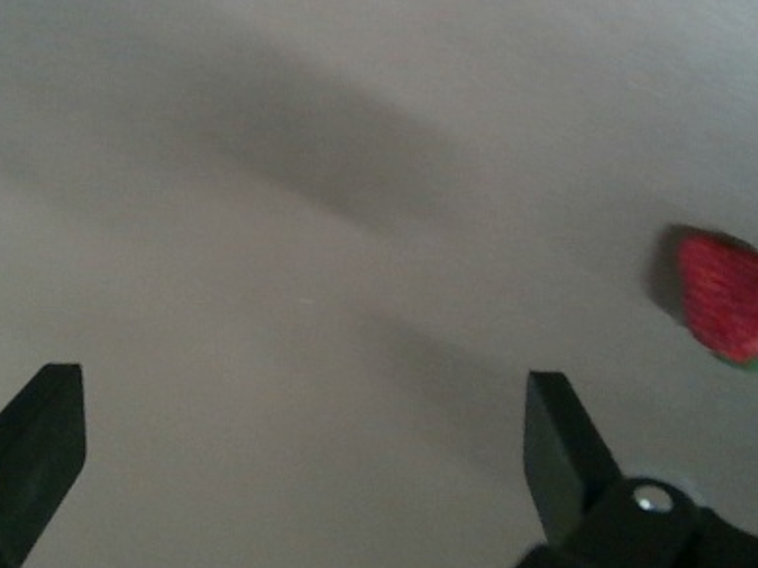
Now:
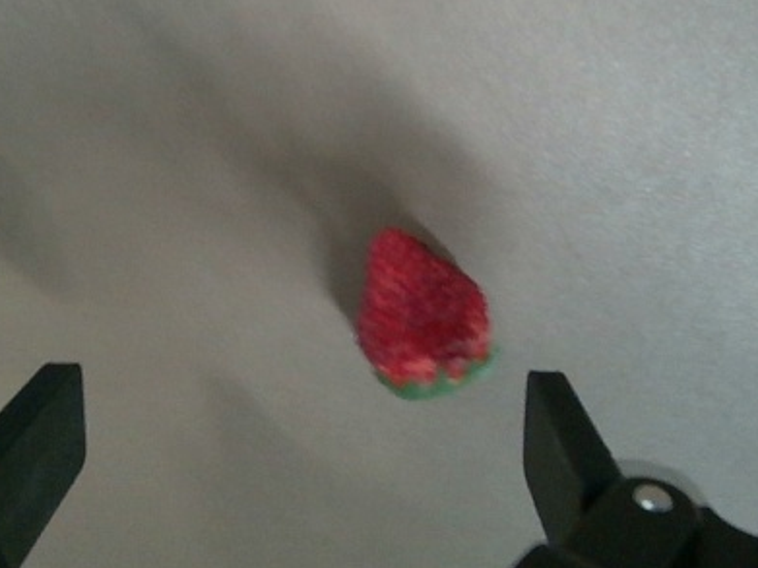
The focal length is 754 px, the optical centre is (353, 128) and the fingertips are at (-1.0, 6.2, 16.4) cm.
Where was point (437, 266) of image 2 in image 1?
[750, 263]
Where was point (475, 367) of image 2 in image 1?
out of view
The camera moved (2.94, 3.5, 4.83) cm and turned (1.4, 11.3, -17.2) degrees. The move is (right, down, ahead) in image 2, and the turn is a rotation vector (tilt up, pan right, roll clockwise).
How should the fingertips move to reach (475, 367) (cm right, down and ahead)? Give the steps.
In image 1: out of view, so can't triangulate
Depth ≈ 17.0 cm
Right of the camera = (x - centre x) × depth / focal length = (475 - 353) × 17.0 / 754 = 2.8 cm
Down from the camera = (y - centre y) × depth / focal length = (367 - 128) × 17.0 / 754 = 5.4 cm
From the fingertips = (right, down, depth) - fingertips = (2.8, 5.4, 17.0) - (-1.0, 6.2, 16.4) = (3.8, -0.8, 0.6) cm
Is that point where the fingertips would close? maybe
